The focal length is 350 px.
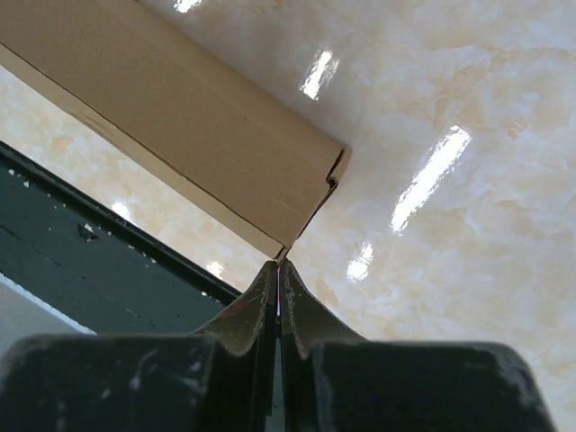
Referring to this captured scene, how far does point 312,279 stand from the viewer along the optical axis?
11.21 inches

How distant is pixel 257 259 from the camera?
289mm

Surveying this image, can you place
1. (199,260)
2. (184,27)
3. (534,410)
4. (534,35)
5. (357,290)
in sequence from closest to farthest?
(534,410) < (534,35) < (184,27) < (357,290) < (199,260)

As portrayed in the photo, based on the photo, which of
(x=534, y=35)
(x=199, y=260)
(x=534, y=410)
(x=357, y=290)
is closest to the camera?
(x=534, y=410)

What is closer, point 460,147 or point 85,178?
point 460,147

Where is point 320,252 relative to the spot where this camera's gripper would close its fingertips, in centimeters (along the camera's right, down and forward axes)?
(2.9, 0.6, 12.6)

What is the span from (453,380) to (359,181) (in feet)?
0.733

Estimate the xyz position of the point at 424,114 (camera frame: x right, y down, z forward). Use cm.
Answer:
(8.7, -6.7, 22.4)

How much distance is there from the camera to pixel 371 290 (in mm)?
277

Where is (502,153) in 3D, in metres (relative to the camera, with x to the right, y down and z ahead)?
(0.137, -0.042, 0.222)

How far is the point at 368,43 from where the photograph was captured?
0.217 metres

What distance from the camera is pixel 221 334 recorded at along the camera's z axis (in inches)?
2.94

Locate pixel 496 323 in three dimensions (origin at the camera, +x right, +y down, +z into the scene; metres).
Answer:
(0.158, 0.079, 0.264)

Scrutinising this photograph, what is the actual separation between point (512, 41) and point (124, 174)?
285 mm

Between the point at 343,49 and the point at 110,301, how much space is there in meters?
0.299

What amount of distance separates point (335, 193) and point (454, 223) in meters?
0.085

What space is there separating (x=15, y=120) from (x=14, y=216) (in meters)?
0.091

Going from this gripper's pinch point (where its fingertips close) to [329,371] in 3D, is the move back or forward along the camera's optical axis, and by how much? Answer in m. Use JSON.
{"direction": "back", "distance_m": 0.117}

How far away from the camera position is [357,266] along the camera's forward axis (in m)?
0.272

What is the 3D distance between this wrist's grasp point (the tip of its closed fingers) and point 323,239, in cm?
12.5

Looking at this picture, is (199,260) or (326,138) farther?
(199,260)

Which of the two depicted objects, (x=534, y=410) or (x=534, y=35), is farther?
(x=534, y=35)

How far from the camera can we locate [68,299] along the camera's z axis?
1.128ft

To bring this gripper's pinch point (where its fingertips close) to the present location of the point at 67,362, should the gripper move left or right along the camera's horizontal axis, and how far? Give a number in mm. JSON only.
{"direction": "left", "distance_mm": 17}

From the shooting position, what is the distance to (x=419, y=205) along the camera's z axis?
0.245 m

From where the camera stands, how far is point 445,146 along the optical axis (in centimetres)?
22.8

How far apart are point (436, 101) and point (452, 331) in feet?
0.574
